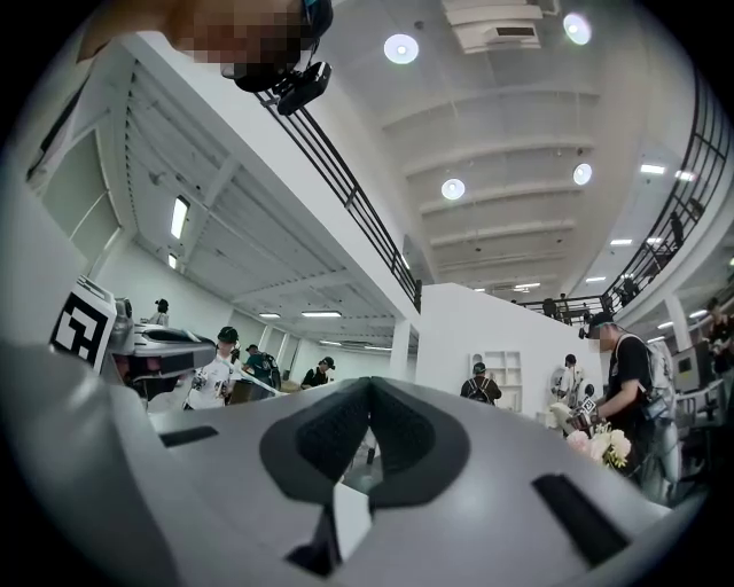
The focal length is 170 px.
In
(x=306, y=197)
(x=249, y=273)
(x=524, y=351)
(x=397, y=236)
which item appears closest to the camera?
(x=306, y=197)

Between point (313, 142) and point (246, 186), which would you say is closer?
point (246, 186)

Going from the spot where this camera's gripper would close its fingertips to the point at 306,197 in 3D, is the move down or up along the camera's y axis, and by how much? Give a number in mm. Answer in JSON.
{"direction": "up", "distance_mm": 947}

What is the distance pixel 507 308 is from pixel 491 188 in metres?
3.807

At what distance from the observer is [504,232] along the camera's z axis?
517.6 cm

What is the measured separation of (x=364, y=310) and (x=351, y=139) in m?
3.781

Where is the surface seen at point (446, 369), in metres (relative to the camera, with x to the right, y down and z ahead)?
(1.642, 1.594, 3.383)

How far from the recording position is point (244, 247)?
8.514ft

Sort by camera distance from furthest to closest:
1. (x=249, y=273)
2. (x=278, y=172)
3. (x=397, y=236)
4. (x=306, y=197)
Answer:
1. (x=397, y=236)
2. (x=249, y=273)
3. (x=306, y=197)
4. (x=278, y=172)

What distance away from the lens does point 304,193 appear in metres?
1.393

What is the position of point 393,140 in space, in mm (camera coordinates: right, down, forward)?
(638, -4118, 3694)

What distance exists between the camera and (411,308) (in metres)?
3.702

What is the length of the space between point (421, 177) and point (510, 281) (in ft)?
21.076

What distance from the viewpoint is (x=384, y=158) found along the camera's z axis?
3456 millimetres

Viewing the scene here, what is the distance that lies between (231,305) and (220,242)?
165.73 inches

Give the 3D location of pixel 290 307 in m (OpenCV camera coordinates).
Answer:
(-2.381, 0.377, 4.958)

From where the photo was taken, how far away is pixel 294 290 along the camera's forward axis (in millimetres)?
3432

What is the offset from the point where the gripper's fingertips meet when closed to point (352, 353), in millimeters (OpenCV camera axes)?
(-785, 2636, 7639)

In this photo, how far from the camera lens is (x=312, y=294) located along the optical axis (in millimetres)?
3817

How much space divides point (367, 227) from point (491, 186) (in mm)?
4585

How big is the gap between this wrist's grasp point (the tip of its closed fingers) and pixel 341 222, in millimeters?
1966

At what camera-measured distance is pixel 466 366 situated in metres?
3.201

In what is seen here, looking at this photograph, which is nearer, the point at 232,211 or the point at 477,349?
the point at 232,211

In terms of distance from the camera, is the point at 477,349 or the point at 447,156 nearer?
the point at 477,349

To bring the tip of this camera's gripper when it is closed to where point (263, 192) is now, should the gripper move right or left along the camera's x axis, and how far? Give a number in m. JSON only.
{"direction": "left", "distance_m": 1.177}

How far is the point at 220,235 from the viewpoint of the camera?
7.803ft

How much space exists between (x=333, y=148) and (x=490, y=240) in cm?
637.4
